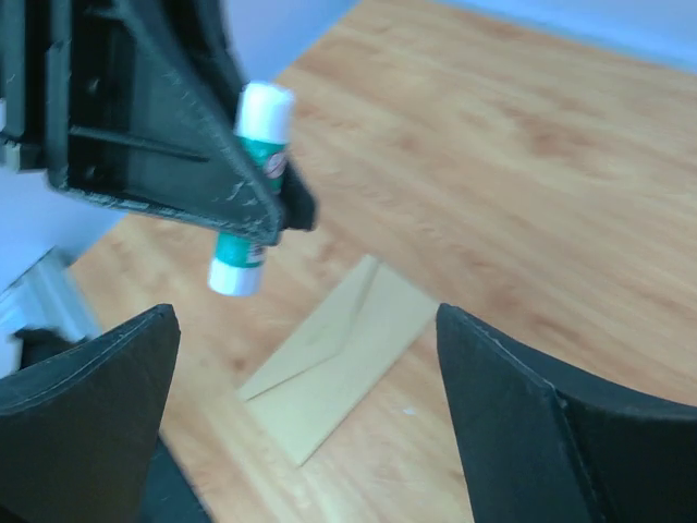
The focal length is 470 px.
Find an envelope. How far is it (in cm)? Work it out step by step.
Position in the image: (306, 387)
Opposite edges: (266, 431), (407, 281)
Apparent size = √((407 - 266)² + (431 - 281)²) = 206 px
Physical size ≈ 21.9 cm
Depth = focal length × physical size / apparent size = 470 × 21.9 / 206 = 50.0 cm
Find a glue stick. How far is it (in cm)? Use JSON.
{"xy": [268, 100], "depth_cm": 14.9}
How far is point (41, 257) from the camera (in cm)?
74.4
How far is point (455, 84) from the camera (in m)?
0.626
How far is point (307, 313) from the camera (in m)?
0.536
